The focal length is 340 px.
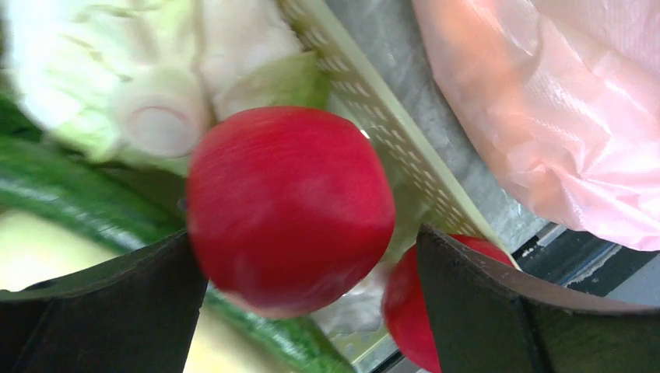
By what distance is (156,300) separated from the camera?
0.320 feet

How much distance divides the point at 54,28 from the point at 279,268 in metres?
0.11

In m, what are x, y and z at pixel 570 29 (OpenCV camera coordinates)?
(0.104, -0.069, 0.143)

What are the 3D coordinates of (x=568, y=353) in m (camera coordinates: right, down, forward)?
(0.040, 0.028, 0.056)

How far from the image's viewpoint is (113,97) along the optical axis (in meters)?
0.12

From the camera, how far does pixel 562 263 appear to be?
12.44 inches

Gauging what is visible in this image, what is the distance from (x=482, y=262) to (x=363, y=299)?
0.427 ft

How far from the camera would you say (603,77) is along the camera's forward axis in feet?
0.47

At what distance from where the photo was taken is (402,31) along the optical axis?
0.21 m

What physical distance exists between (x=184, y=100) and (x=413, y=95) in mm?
156

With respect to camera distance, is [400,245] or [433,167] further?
[400,245]

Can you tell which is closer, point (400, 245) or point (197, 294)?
point (197, 294)

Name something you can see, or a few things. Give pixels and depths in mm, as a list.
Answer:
- round red fruit [288,206]: 100 mm

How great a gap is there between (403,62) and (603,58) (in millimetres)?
106

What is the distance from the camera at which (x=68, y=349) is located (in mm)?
65

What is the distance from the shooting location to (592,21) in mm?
138

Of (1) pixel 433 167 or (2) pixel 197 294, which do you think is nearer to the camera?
(2) pixel 197 294

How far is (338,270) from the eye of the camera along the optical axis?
10.9cm
